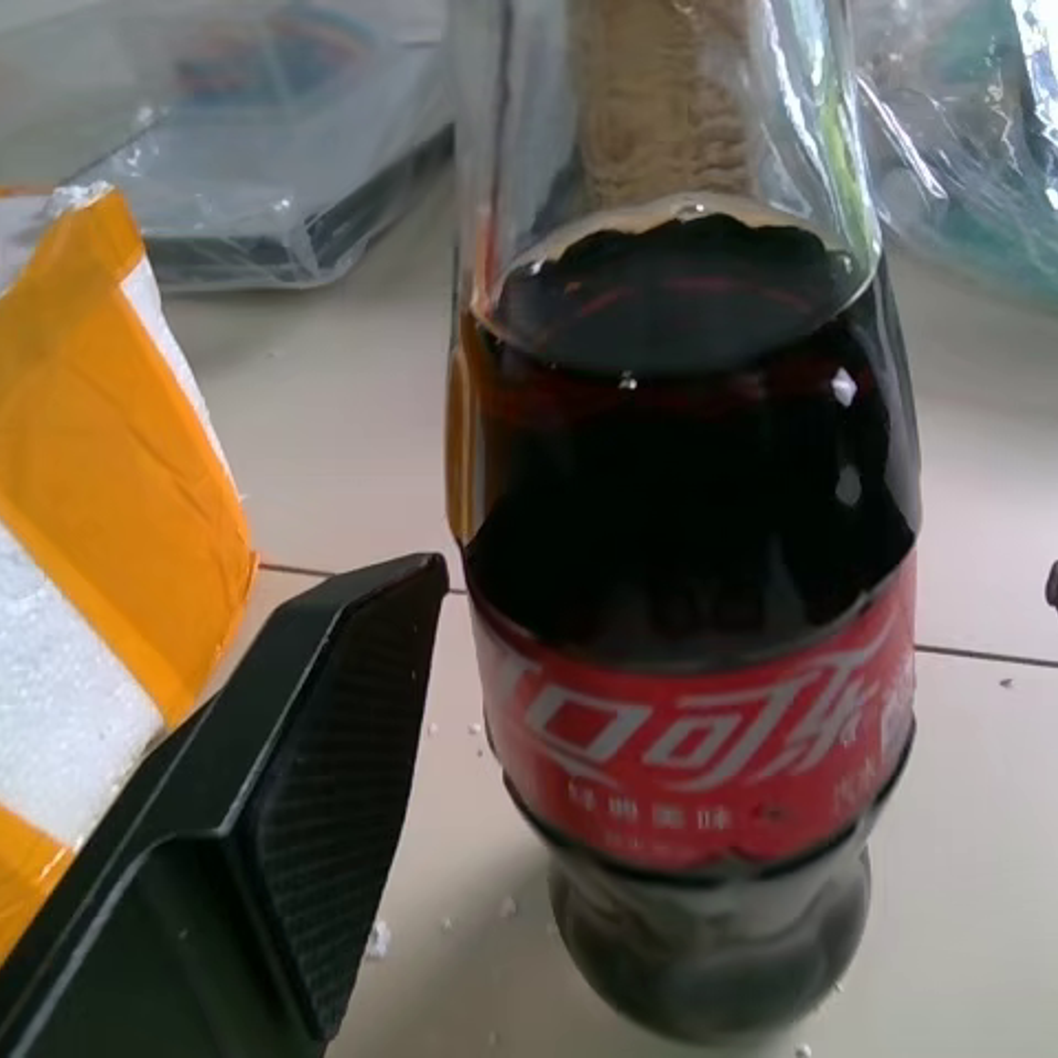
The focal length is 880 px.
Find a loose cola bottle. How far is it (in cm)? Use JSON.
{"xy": [684, 664], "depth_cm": 7.6}
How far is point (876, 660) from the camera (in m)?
0.087
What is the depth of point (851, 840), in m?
0.101
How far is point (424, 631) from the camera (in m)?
0.089
